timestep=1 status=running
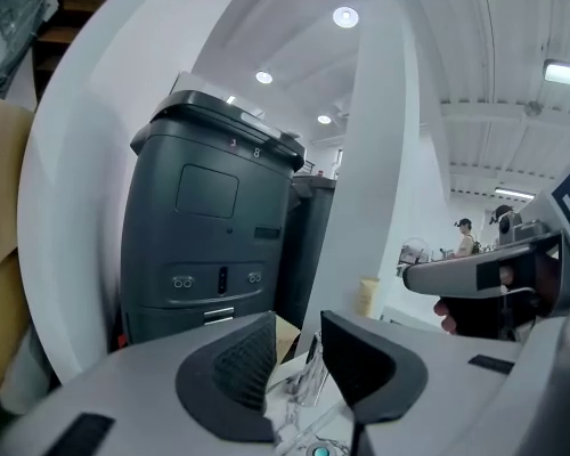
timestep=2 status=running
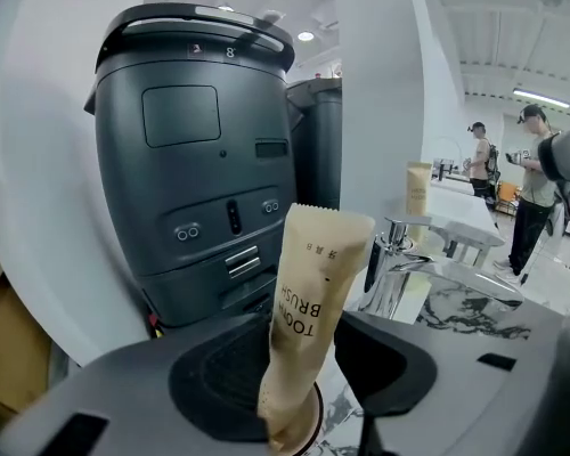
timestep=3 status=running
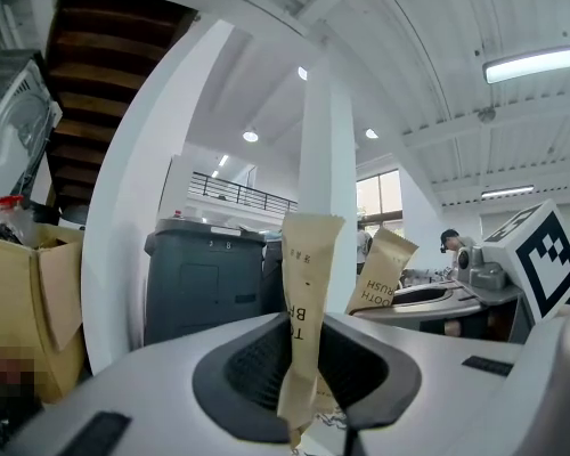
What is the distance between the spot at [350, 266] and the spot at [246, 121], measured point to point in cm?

Close to 544.9 centimetres.

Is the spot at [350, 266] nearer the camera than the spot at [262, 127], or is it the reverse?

The spot at [350, 266] is closer to the camera.

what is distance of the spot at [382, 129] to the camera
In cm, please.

It's about 157.3 centimetres away.

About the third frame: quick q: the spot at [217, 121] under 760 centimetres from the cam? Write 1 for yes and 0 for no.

1

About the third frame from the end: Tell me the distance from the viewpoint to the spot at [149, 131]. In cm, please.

35.8 centimetres, roughly.

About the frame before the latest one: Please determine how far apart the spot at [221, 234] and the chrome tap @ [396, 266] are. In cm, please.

I get 38.5 centimetres.

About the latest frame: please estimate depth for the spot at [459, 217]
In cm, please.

The camera is 348.2 centimetres from the spot at [459, 217].

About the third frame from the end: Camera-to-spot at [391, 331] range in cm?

6.5 centimetres or so.

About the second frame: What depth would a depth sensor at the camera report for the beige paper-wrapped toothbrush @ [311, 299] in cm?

It's about 7.8 centimetres away.

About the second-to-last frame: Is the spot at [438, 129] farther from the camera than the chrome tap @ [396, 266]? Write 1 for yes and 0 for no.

1

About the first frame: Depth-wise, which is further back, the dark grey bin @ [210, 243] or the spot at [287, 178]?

The spot at [287, 178], by depth.

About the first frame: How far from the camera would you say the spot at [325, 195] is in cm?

Roughly 88.0 centimetres.

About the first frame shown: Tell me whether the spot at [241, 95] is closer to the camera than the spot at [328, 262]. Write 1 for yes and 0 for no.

0

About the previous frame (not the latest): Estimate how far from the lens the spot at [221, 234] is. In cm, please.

I'd estimate 42.0 centimetres.

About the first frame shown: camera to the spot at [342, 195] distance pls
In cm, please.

I'd estimate 60.9 centimetres.

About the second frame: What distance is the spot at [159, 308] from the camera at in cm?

About 39.4 centimetres from the camera.

